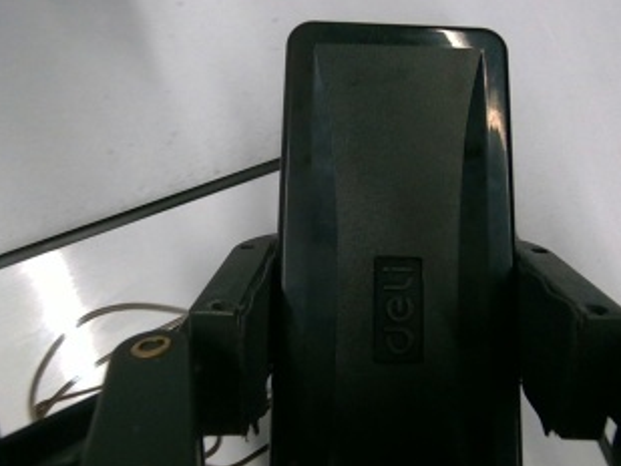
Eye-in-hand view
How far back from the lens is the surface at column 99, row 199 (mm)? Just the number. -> 118
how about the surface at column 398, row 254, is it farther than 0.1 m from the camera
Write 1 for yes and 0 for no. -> 0
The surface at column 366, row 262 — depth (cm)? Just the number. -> 8
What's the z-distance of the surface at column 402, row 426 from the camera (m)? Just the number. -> 0.07
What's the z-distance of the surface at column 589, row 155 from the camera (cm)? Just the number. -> 14
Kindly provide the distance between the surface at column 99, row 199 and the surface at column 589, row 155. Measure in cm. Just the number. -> 15
